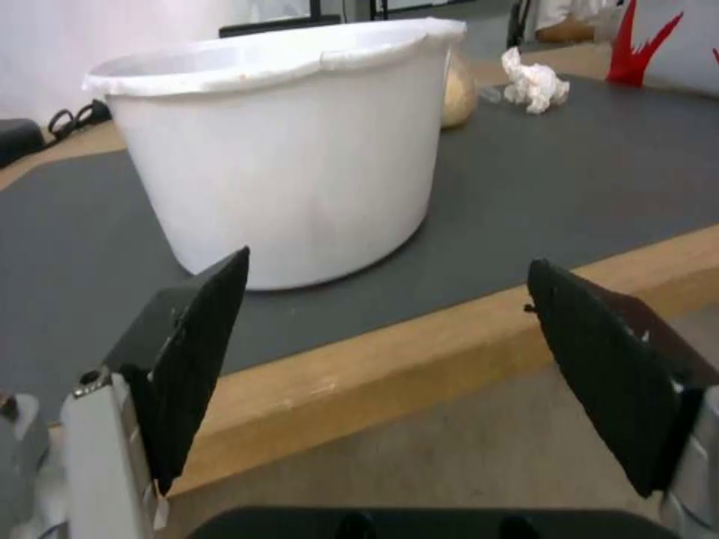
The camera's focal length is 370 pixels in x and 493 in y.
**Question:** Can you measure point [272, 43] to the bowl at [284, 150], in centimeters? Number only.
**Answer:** 20.7

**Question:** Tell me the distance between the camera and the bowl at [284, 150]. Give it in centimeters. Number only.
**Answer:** 16.1

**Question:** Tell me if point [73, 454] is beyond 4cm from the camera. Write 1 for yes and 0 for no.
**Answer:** 1

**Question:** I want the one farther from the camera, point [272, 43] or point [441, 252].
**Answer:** point [272, 43]

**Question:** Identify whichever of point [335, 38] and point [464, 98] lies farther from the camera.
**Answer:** point [464, 98]

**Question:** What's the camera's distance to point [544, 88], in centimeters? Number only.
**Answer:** 42.5

